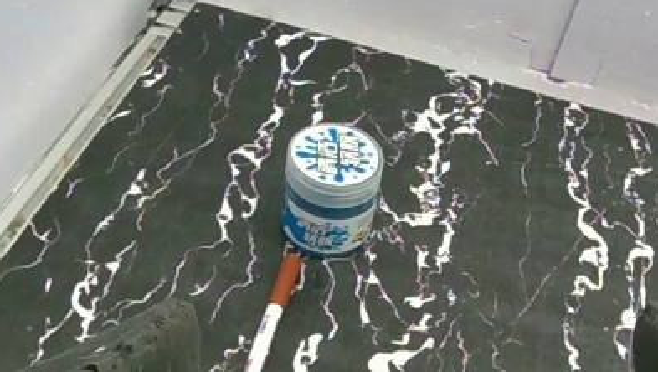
Query: Which of the two, the surface at [601, 20] or the marker at [257, 356], is further from the camera?
Result: The surface at [601, 20]
Query: From the camera's point of view, is the surface at [151, 9] or the small blue-and-white jar at [330, 188] farther away?
Result: The surface at [151, 9]
Query: depth of the surface at [426, 141]
Result: 61.6 cm
Query: the depth at the surface at [406, 170]?
Result: 58.8 cm
Query: Which object lies further away from the lens, the surface at [32, 143] or the surface at [379, 7]?
Result: The surface at [379, 7]
Query: Quick one: depth of the surface at [486, 352]?
Result: 46.8 cm
Query: Give me the direct distance from the marker at [257, 356] to the surface at [486, 352].
Result: 15.0 cm
